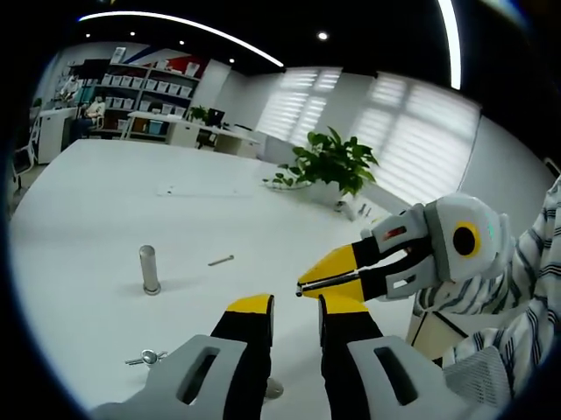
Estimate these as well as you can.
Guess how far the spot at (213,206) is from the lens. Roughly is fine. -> 17 in
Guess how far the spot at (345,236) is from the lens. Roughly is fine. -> 24 in
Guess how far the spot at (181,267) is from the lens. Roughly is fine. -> 9 in
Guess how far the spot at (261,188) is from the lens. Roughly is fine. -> 28 in
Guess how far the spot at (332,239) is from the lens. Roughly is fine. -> 22 in
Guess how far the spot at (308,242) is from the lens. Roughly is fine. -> 19 in
